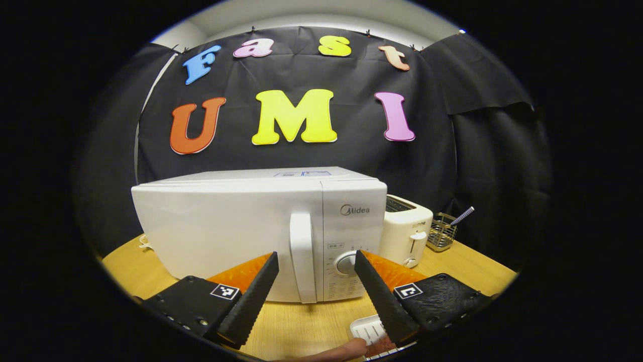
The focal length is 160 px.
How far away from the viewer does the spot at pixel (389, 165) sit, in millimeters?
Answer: From the viewpoint of this photo, the spot at pixel (389, 165) is 628 millimeters away.
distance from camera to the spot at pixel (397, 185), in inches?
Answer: Looking through the camera, the spot at pixel (397, 185) is about 25.1 inches away.
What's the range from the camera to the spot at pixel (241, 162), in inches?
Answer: The depth of the spot at pixel (241, 162) is 22.6 inches.
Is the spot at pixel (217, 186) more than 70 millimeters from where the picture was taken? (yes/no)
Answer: Yes.
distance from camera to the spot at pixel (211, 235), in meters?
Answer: From where the picture was taken, the spot at pixel (211, 235) is about 0.144 meters away.
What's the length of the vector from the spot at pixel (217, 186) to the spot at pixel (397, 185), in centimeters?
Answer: The 3D distance between the spot at pixel (217, 186) and the spot at pixel (397, 185) comes to 66.5 centimeters.
